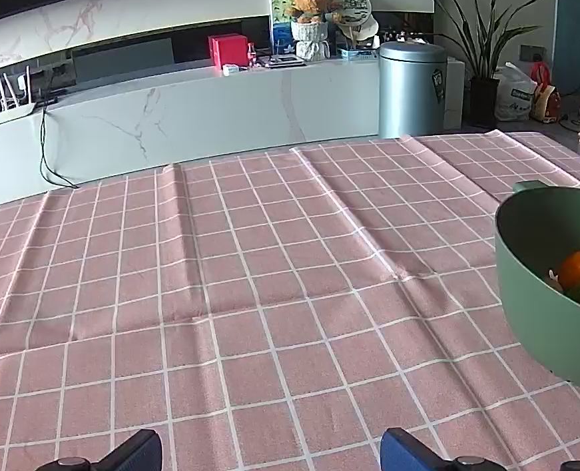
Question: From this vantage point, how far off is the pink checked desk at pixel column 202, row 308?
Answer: Its depth is about 38.5 cm.

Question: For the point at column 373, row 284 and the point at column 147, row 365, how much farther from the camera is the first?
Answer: My estimate is 6.7 cm.

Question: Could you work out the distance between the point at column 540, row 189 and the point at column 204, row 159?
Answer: That's roughly 156.8 cm.

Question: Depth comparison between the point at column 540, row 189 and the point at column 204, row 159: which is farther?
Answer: The point at column 204, row 159 is the more distant one.

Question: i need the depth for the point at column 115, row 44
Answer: Looks like 180.1 cm.

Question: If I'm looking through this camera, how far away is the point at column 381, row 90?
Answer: Close to 176.6 cm.

